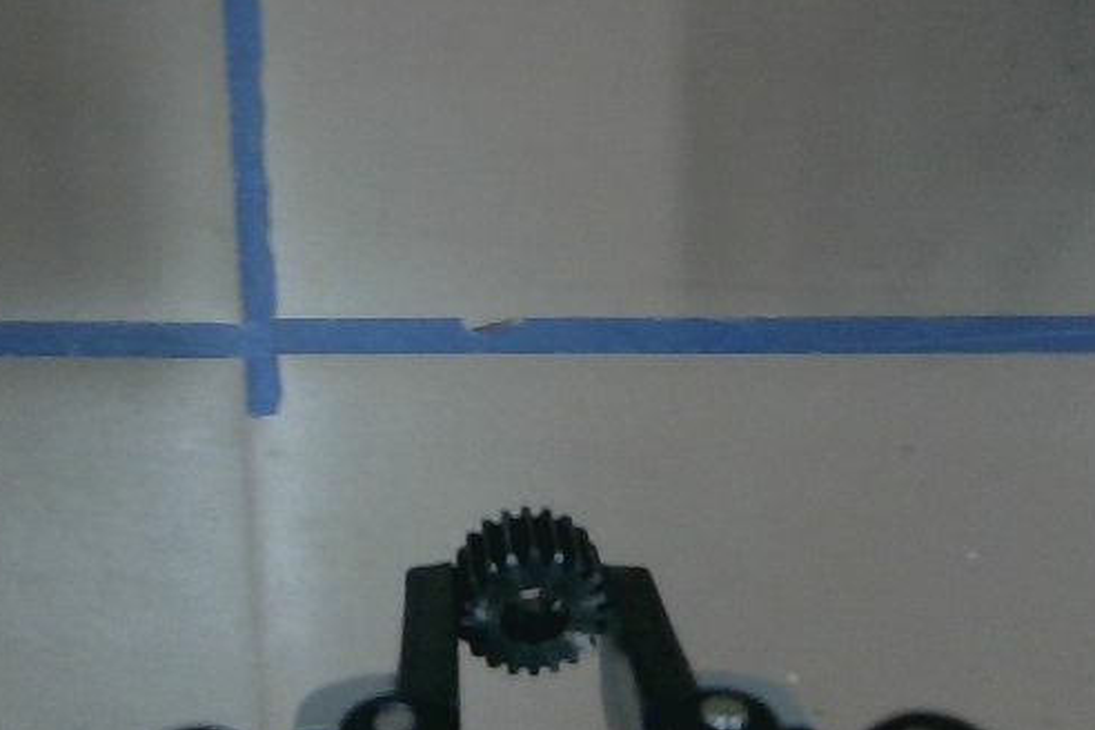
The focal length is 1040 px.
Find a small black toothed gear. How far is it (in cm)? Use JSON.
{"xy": [528, 570], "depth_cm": 15.3}
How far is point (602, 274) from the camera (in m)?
0.274
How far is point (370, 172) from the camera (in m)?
0.272
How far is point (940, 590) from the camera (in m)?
0.284
